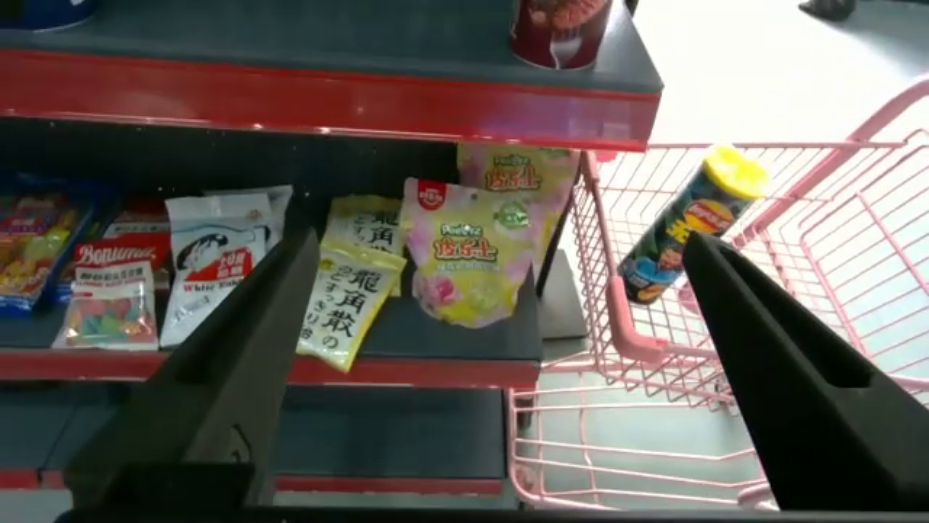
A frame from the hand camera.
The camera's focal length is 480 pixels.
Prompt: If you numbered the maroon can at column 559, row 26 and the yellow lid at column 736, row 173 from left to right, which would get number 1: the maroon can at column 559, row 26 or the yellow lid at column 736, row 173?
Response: the maroon can

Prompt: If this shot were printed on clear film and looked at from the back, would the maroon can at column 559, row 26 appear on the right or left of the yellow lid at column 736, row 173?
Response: right

